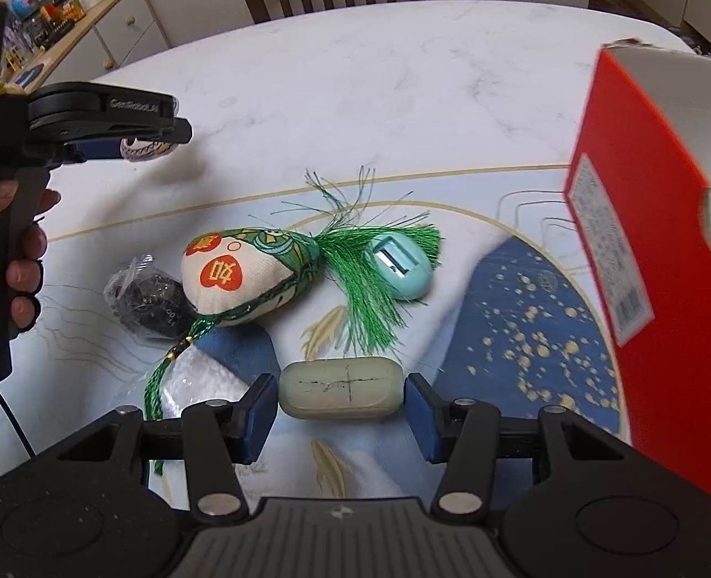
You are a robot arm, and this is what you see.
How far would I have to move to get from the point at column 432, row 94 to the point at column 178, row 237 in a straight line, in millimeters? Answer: 226
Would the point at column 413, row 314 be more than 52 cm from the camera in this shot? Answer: Nope
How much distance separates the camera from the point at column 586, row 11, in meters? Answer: 0.364
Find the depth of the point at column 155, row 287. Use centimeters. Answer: 20.4
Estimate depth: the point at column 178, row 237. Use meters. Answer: 0.270
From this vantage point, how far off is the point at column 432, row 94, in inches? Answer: 11.9
